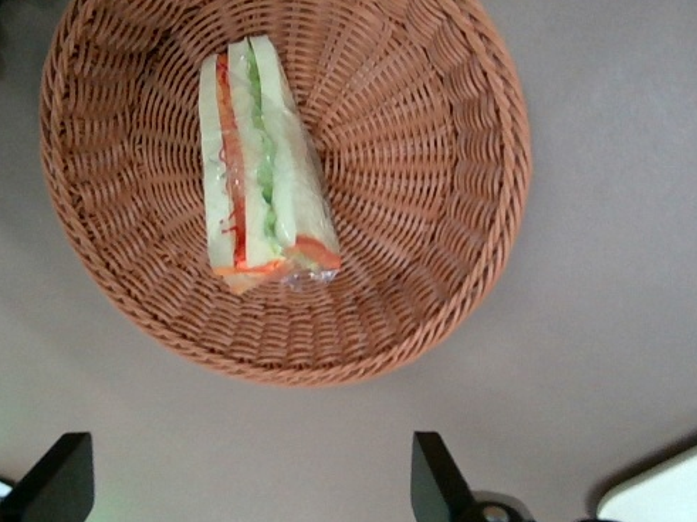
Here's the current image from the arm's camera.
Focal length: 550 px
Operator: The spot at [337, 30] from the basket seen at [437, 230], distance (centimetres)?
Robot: 14.1 centimetres
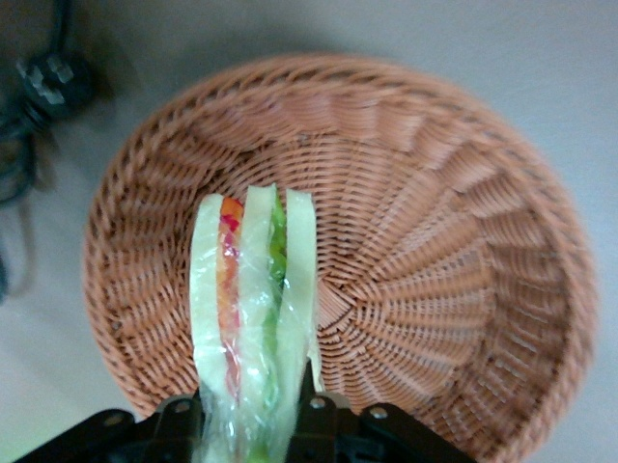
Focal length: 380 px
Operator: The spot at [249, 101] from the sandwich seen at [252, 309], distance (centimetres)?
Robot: 10.5 centimetres
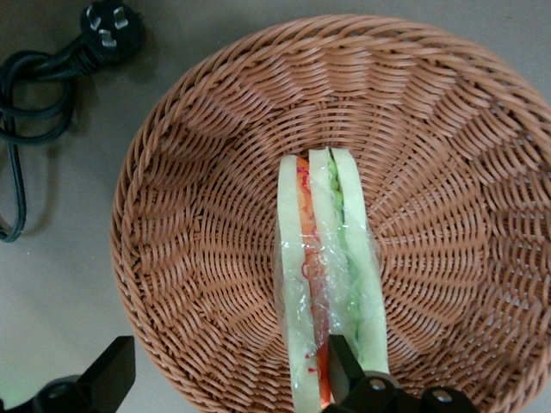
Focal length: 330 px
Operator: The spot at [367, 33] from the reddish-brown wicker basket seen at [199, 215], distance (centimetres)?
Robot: 16.7 centimetres
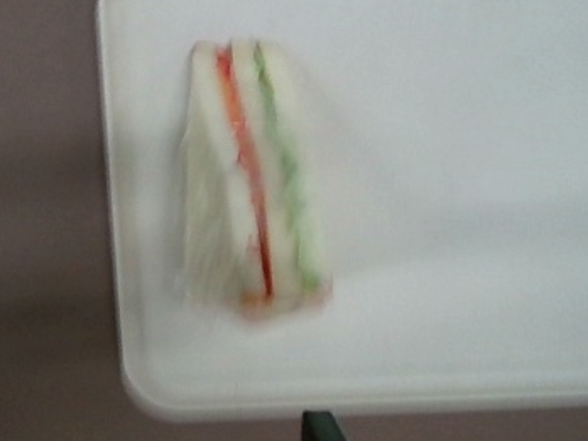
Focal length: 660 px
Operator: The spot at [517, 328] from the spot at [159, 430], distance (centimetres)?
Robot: 22.1 centimetres
